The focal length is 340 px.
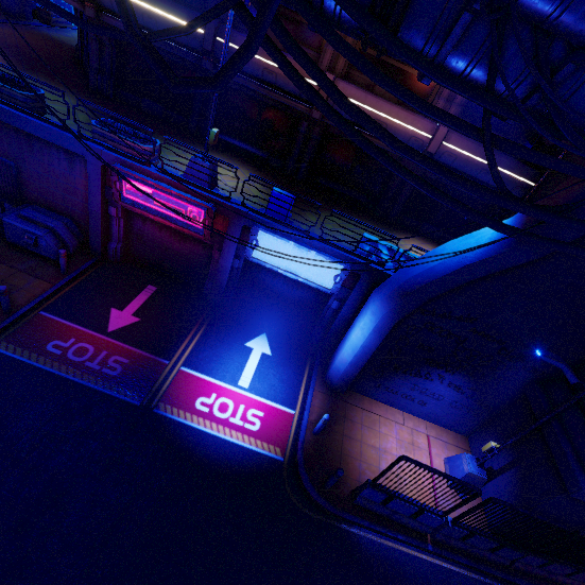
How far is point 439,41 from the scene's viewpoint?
486cm

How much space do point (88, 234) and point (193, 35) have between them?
9.09 metres

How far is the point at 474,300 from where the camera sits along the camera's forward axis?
10209 mm

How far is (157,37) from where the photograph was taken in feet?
17.1

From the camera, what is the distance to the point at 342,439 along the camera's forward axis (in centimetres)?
1183

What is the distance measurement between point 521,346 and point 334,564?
857cm

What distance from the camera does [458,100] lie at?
1372cm

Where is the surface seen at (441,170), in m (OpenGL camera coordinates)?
(2.35, 1.92, -5.27)

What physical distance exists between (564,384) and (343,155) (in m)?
12.8

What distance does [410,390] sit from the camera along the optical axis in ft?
42.4

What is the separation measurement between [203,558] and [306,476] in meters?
3.45

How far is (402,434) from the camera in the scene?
12.8 m

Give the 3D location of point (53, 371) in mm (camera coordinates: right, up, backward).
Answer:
(-7251, -2400, -10607)

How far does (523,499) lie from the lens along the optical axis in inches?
404

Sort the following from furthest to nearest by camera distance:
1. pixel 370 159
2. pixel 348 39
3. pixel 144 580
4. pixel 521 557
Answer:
pixel 370 159
pixel 348 39
pixel 521 557
pixel 144 580

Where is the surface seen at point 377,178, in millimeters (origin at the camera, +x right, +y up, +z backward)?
(4211, 5575, -16578)

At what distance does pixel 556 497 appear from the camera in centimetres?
934

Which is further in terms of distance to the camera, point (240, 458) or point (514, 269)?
point (240, 458)

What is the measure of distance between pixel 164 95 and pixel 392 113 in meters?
10.8

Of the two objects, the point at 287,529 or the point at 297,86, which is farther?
the point at 287,529

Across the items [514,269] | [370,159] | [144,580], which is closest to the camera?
[144,580]

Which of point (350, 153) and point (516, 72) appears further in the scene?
point (350, 153)

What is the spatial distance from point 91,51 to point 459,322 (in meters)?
19.5
